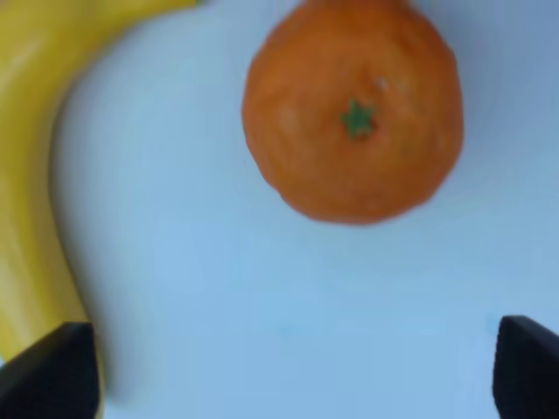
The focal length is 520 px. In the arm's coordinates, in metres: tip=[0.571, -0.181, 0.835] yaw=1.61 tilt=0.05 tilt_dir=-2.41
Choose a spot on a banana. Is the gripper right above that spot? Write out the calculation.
Banana: pixel (35, 175)
Going straight down, the gripper lands at: (296, 199)
Gap right in the image ≈ -0.100 m
Gap up in the image ≈ 0.014 m
Image right, in the arm's axes = (cos(yaw), sin(yaw)) = (cos(1.61), sin(1.61)) = (-0.039, 0.999)
Image up, in the arm's axes = (-sin(yaw), cos(yaw)) = (-0.999, -0.039)
Move = gap right * image right + gap up * image up = -0.100 * (-0.039, 0.999) + 0.014 * (-0.999, -0.039) = (-0.010, -0.100) m
Goal = tip + move = (0.571, -0.181) + (-0.010, -0.100) = (0.561, -0.281) m
Distance to move = sqrt((-0.010)^2 + (-0.100)^2) = 0.100 m
Lined up (within 0.02 m)? 0.100 >= 0.02, so no
